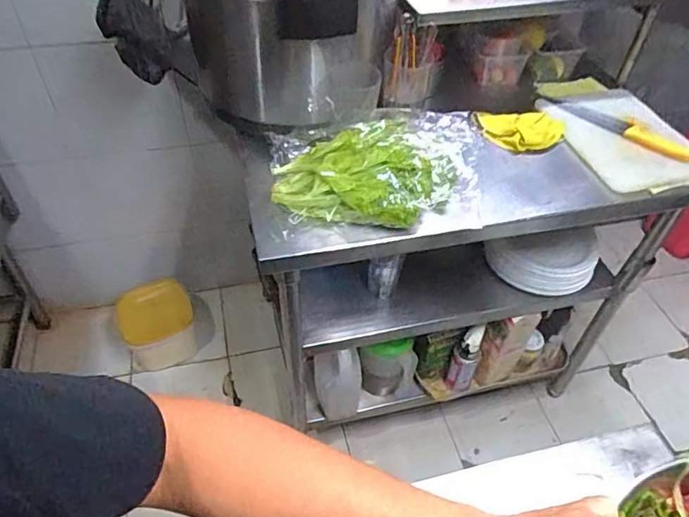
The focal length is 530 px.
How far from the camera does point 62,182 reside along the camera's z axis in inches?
61.75

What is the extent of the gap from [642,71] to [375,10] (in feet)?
5.319

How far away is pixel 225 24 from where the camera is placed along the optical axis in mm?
996

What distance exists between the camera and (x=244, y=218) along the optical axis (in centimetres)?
176.4

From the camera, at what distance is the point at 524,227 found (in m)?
0.953

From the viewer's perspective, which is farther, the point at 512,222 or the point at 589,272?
the point at 589,272

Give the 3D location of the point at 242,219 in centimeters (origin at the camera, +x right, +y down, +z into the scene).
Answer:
(-34.3, -13.1, 176.8)

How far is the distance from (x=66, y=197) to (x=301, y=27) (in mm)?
1089

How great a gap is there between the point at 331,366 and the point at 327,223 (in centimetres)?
49.8

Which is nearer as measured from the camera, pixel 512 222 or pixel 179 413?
pixel 179 413

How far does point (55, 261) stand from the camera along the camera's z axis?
1.771 m

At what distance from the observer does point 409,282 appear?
1.317 m

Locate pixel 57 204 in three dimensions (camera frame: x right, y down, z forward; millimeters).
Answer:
(-888, -166, 1618)

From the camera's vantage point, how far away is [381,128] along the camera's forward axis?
92.1 cm

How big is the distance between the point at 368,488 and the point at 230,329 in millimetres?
1563

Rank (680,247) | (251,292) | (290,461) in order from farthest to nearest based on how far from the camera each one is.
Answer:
1. (680,247)
2. (251,292)
3. (290,461)

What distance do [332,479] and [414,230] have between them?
55.3 centimetres

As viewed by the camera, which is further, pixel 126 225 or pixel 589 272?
pixel 126 225

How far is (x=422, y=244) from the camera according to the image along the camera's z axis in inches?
35.81

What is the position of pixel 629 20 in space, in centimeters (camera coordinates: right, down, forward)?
(82.4, -69.0, 154.2)

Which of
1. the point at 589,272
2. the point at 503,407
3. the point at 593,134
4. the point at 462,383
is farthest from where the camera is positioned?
the point at 503,407

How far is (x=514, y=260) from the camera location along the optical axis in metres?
1.259

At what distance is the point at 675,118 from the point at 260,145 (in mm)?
2018
